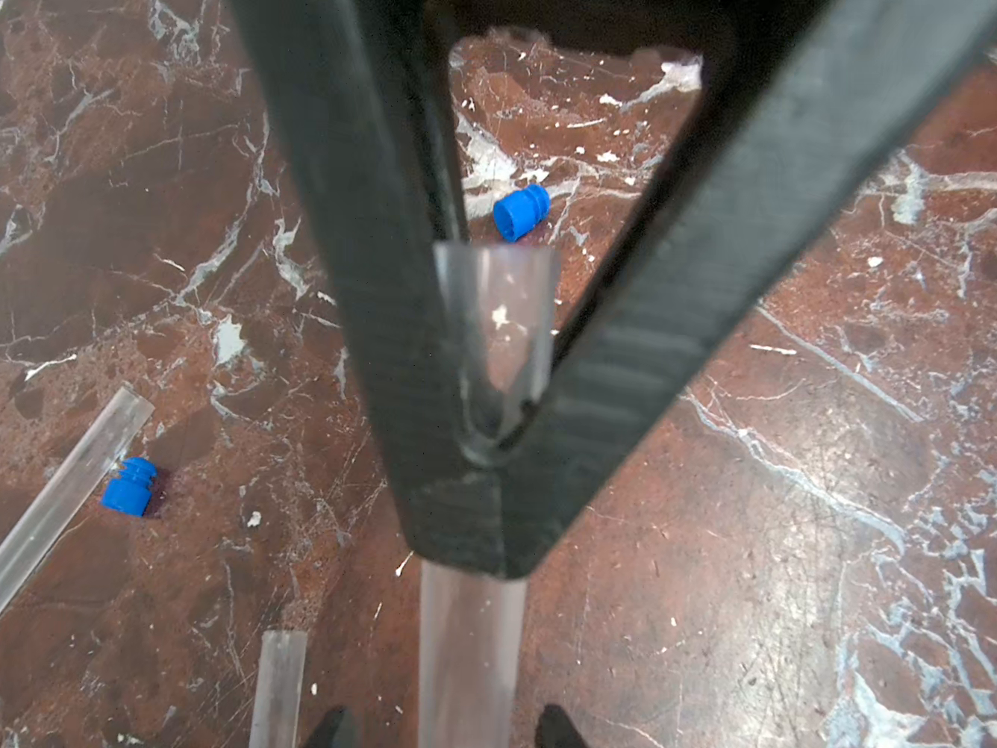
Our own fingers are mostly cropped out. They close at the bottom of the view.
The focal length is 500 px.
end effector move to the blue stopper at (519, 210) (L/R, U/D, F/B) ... Right 3.0 centimeters, then up 7.5 centimeters, then forward 15.9 centimeters.
